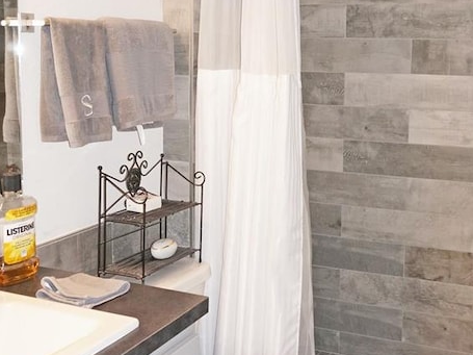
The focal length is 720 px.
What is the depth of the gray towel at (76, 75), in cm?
204.9
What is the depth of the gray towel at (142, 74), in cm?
231.1
